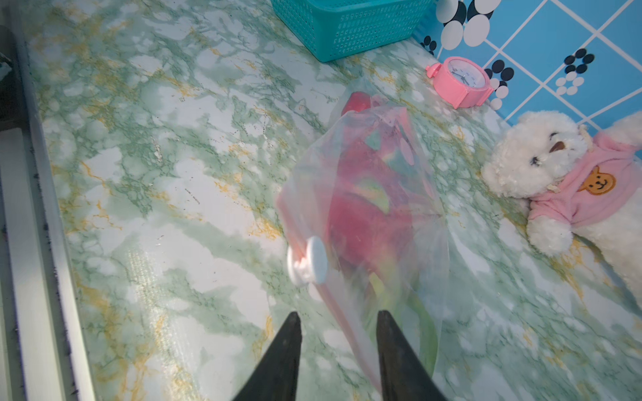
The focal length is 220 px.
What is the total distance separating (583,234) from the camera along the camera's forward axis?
1.097 ft

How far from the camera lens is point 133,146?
0.938 feet

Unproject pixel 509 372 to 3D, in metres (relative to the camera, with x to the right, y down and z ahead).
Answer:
(0.202, 0.191, 0.259)

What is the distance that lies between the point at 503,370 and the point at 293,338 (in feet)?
1.024

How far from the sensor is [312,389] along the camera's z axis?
0.215 metres

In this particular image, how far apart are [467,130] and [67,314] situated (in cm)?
60.1

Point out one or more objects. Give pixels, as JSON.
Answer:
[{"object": "round white slider", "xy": [307, 260]}, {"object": "pale pink zip strip", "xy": [333, 305]}]

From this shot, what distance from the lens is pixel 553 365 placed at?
0.273m

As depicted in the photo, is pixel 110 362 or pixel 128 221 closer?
pixel 110 362

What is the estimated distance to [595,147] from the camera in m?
0.315

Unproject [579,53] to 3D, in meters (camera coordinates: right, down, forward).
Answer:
(0.421, -0.229, 0.383)

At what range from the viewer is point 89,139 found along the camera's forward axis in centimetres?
27.8

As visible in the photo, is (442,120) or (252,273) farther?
(442,120)

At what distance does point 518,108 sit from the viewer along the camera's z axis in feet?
1.568

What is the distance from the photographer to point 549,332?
292mm

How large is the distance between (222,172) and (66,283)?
6.76 inches

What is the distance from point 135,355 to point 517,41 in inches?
28.32

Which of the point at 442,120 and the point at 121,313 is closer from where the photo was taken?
the point at 121,313
